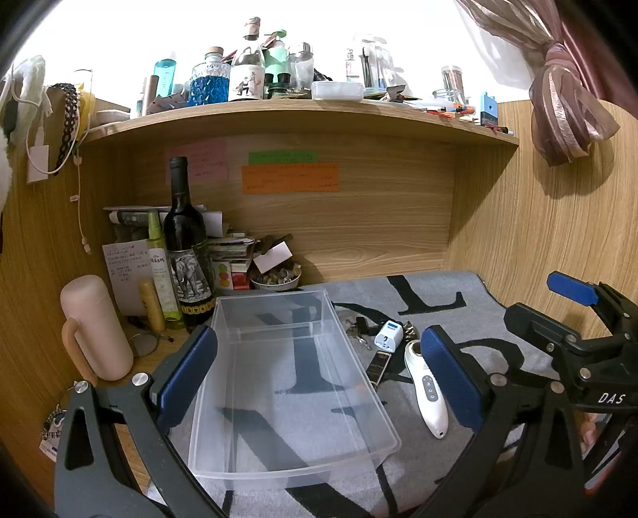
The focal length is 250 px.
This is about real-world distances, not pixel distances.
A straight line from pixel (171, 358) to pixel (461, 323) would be 17.6 in long.
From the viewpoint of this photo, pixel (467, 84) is 15.6 in away.
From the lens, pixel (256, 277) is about 18.3 in away.
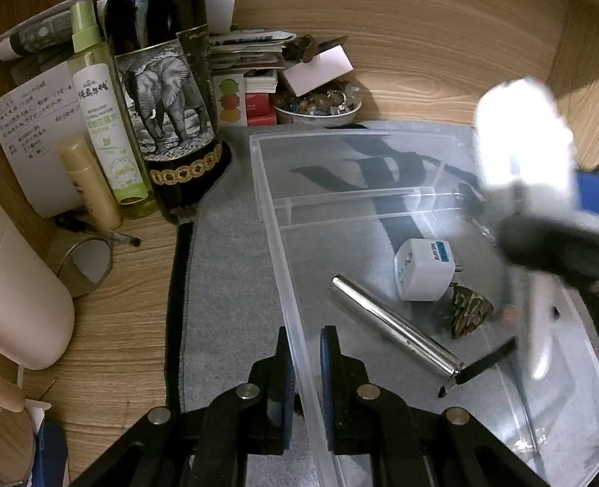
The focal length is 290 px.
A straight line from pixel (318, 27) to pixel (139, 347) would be 15.0 in long.
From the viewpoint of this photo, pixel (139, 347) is 6.8 in away.
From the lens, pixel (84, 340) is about 6.7 in away.
